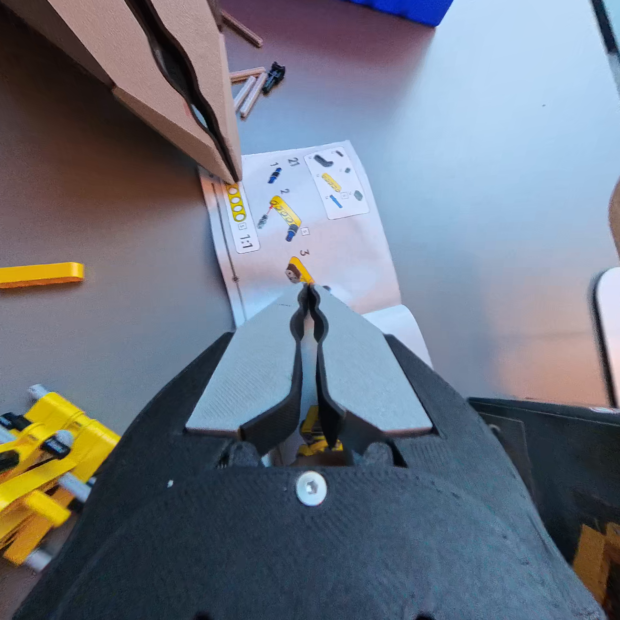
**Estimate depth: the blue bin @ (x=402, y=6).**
~21 cm

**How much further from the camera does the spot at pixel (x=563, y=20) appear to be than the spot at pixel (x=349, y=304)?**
~9 cm

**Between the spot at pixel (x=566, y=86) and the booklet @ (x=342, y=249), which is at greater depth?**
The spot at pixel (x=566, y=86)

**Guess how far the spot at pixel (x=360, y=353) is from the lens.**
~9 cm

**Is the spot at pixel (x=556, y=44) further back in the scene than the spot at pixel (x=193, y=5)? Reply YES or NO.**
YES

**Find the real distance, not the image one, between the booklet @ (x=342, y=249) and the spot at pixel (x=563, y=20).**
~35 cm

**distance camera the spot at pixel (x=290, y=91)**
~19 cm

